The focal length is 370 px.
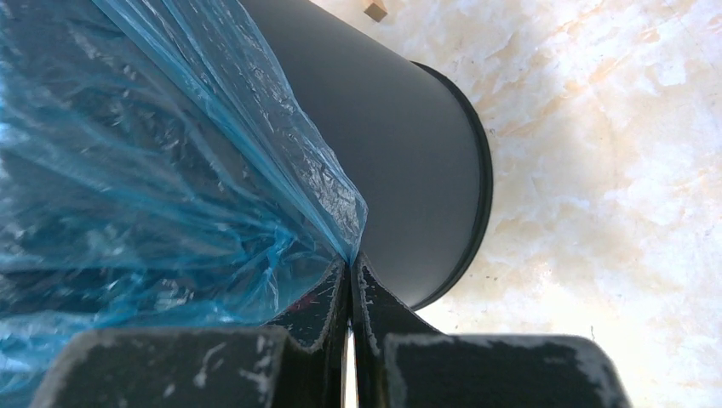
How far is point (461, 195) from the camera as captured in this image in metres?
0.250

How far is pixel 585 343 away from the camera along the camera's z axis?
33 millimetres

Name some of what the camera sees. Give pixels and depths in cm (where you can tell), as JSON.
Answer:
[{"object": "bag", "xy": [153, 161]}, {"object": "bin wall", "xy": [409, 161], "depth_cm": 20.0}]

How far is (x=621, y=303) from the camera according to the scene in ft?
0.724

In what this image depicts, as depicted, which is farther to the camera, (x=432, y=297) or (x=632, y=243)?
(x=432, y=297)

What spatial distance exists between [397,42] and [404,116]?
6.50 inches

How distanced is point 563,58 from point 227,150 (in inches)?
9.03

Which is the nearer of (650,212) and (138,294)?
(138,294)

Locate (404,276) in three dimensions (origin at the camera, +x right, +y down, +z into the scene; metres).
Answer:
(0.027, 0.043, 0.226)

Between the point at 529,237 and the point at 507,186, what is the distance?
1.54 inches

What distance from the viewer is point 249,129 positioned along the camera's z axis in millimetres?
133

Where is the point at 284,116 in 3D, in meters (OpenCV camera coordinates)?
(-0.029, -0.034, 0.140)

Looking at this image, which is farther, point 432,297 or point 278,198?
point 432,297

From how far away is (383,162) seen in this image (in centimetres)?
18.3

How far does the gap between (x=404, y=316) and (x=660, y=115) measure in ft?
0.735

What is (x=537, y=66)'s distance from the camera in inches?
10.04

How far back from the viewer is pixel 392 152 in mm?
188

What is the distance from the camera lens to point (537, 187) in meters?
0.253
